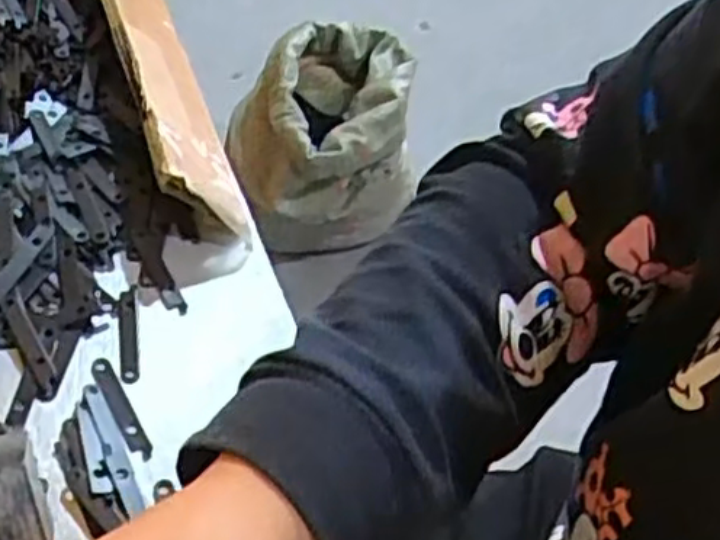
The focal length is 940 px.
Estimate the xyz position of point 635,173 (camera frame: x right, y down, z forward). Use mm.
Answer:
(97, -34, 343)

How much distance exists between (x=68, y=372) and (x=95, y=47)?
229mm

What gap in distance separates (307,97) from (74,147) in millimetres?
1045

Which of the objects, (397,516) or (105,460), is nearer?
(397,516)

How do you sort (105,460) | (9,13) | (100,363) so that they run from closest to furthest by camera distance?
(105,460) → (100,363) → (9,13)

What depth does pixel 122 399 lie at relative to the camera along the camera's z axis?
401 millimetres

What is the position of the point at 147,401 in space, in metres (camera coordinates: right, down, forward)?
(-0.092, 0.057, 0.405)

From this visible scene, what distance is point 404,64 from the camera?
4.434 feet

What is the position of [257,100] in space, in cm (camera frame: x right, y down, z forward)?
(-14.9, -24.7, 137.3)

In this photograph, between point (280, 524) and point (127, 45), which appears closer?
point (280, 524)

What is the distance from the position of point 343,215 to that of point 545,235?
1051 mm

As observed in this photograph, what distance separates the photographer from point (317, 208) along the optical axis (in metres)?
1.381

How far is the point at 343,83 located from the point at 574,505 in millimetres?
1203

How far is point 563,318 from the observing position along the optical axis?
35.9cm

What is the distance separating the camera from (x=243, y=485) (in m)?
0.284

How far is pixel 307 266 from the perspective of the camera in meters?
1.534

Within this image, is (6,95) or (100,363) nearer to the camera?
(100,363)

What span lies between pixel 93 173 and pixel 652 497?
31.3 centimetres

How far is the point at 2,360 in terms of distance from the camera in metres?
0.410

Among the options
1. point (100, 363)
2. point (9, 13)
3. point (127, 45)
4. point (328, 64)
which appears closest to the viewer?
point (100, 363)

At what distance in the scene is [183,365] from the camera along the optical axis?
0.420 metres

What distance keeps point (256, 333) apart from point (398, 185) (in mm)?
1026

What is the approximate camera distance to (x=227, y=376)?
1.370 feet
